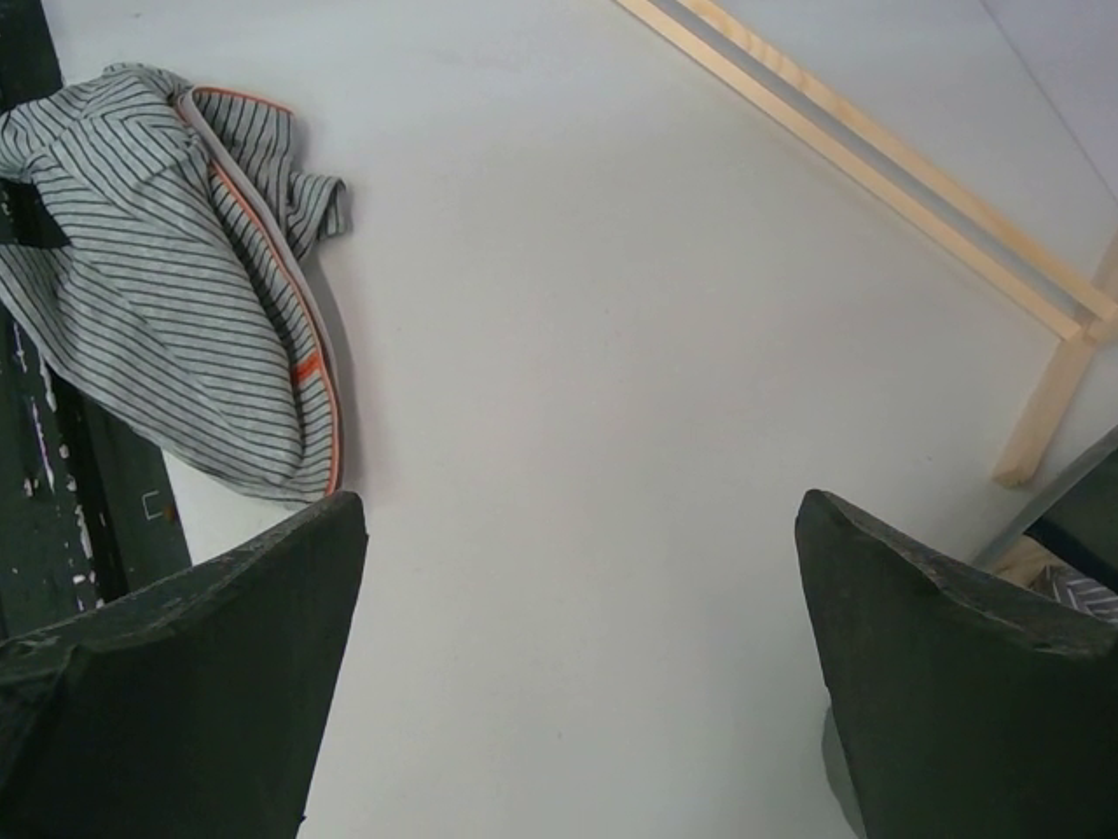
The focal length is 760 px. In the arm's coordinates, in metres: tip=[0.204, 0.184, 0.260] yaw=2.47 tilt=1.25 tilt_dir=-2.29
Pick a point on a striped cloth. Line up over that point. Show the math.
Striped cloth: pixel (168, 315)
Where the gripper would land: (503, 621)
Gap right in the image: about -0.177 m
Gap up in the image: about 0.144 m
Image right, in the arm's axes = (cos(yaw), sin(yaw)) = (cos(2.47), sin(2.47)) = (-0.783, 0.622)
Image up, in the arm's axes = (-sin(yaw), cos(yaw)) = (-0.622, -0.783)
Move = gap right * image right + gap up * image up = -0.177 * (-0.783, 0.622) + 0.144 * (-0.622, -0.783) = (0.049, -0.223) m
New position = tip + move = (0.204, 0.184) + (0.049, -0.223) = (0.253, -0.039) m
Length of the move = sqrt(0.049^2 + (-0.223)^2) = 0.228 m
Lined up before moving (within 0.02 m)? 0.228 >= 0.02, so no
